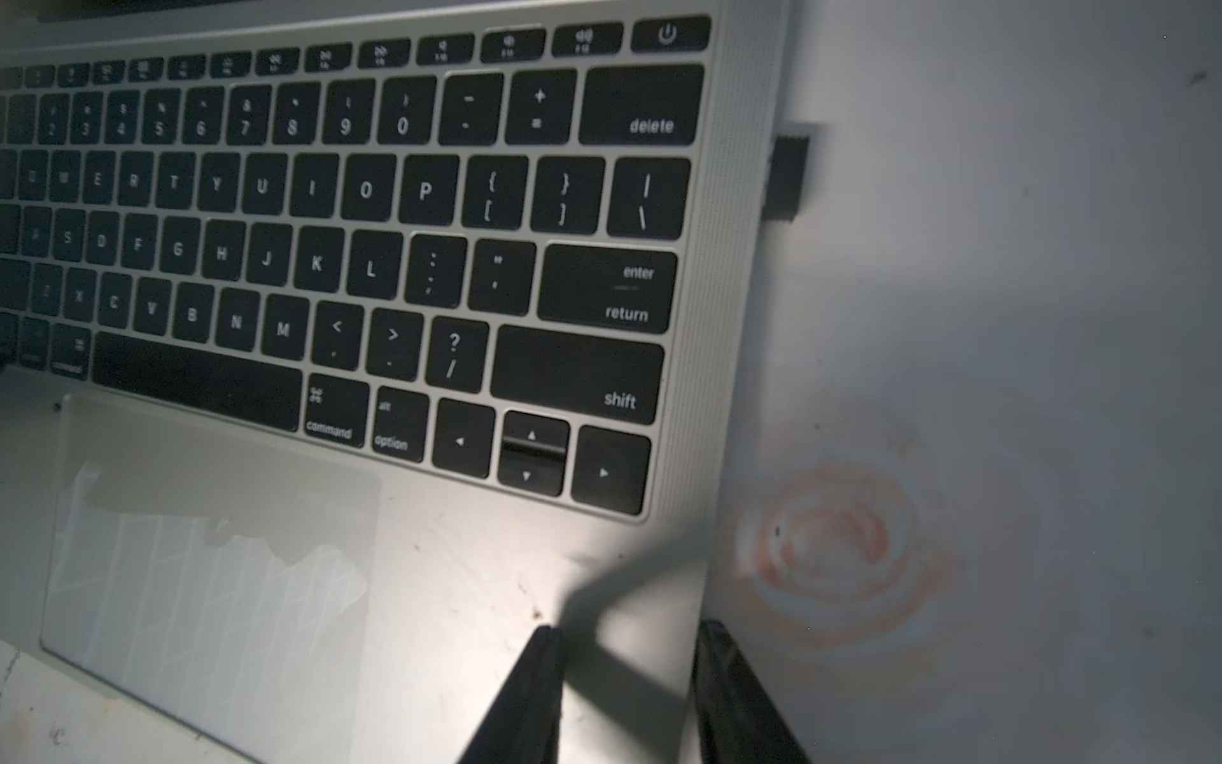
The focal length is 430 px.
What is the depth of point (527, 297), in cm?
10.3
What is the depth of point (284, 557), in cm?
12.6
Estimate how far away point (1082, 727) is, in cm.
7.8
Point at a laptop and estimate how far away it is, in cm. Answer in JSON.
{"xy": [379, 234], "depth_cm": 11.6}
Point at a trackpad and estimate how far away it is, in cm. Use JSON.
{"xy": [214, 547], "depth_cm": 13.4}
